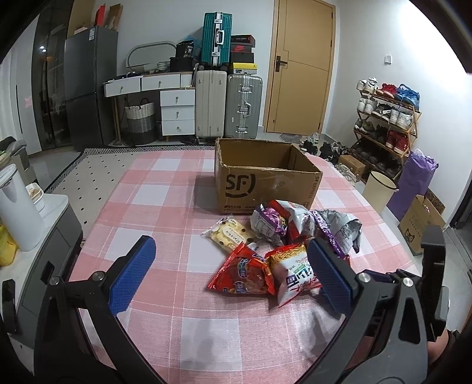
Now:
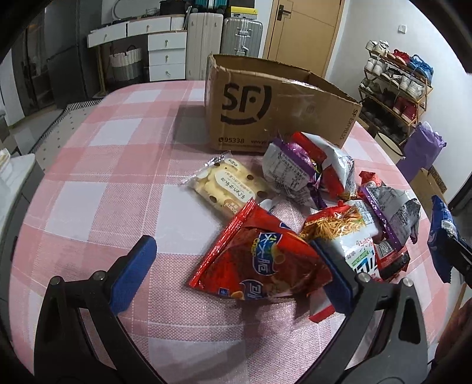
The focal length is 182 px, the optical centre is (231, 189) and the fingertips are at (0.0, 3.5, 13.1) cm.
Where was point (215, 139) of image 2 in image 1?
[222, 206]
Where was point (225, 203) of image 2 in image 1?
[228, 245]
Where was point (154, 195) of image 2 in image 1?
[186, 241]
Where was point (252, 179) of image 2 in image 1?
[244, 231]
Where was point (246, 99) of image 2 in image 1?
[240, 183]
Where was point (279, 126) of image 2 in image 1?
[262, 196]
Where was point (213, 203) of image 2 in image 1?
[221, 245]
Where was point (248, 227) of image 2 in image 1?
[238, 257]
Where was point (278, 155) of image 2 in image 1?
[258, 217]
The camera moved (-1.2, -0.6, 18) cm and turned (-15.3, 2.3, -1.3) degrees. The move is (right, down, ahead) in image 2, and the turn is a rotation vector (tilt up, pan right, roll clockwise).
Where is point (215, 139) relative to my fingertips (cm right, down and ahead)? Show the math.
In image 1: (222, 206)
Lens distortion: too large to triangulate
Depth by eye ≈ 23.9 cm
Right of the camera = (x − centre x) × depth ÷ focal length = (215 − 231) × 23.9 ÷ 182 = -2.1 cm
Down from the camera = (y − centre y) × depth ÷ focal length = (139 − 189) × 23.9 ÷ 182 = -6.6 cm
From the fingertips = (right, down, depth) − fingertips = (-2.1, -6.6, 23.9) − (0.0, 3.5, 13.1) = (-2.1, -10.1, 10.8) cm
Between the fingers? no
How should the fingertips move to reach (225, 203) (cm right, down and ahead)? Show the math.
In image 1: (228, 245)
Lens distortion: too large to triangulate
Depth by eye ≈ 17.7 cm
Right of the camera = (x − centre x) × depth ÷ focal length = (225 − 231) × 17.7 ÷ 182 = -0.6 cm
Down from the camera = (y − centre y) × depth ÷ focal length = (203 − 189) × 17.7 ÷ 182 = 1.4 cm
From the fingertips = (right, down, depth) − fingertips = (-0.6, 1.4, 17.7) − (0.0, 3.5, 13.1) = (-0.6, -2.1, 4.6) cm
Between the fingers? no
